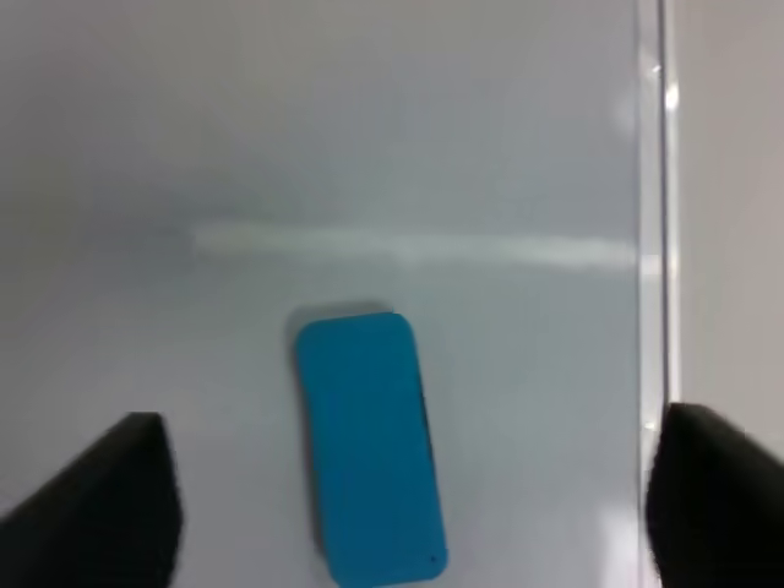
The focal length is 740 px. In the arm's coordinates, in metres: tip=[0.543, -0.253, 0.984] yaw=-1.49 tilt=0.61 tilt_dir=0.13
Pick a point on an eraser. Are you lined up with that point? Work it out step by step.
Eraser: at (368, 447)
Going straight down, the gripper lands at: (401, 463)
Error right in the picture: about -0.014 m
Error up in the picture: about 0.006 m
Picture right, in the arm's axes = (cos(yaw), sin(yaw)) = (cos(-1.49), sin(-1.49)) = (0.081, -0.997)
Picture up, in the arm's axes = (-sin(yaw), cos(yaw)) = (0.997, 0.081)
Move = error right * picture right + error up * picture up = -0.014 * (0.081, -0.997) + 0.006 * (0.997, 0.081) = (0.005, 0.014) m
Goal = tip + move = (0.543, -0.253) + (0.005, 0.014) = (0.548, -0.239) m
Distance to move = sqrt(0.005^2 + 0.014^2) = 0.015 m
Lined up (within 0.02 m)? 0.015 < 0.02, so yes
